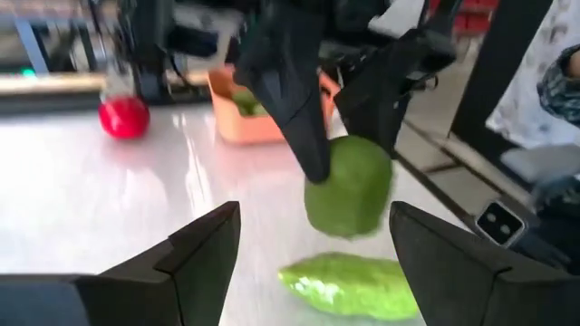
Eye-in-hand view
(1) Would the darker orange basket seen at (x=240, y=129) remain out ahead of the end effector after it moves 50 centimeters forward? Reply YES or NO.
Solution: NO
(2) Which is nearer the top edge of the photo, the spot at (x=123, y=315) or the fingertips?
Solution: the fingertips
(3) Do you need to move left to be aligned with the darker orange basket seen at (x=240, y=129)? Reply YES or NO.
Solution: YES
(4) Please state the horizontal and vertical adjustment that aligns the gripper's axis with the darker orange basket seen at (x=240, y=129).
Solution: 8.7 centimeters to the left, then 4.4 centimeters down
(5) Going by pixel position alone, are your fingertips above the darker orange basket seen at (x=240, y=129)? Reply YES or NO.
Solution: NO
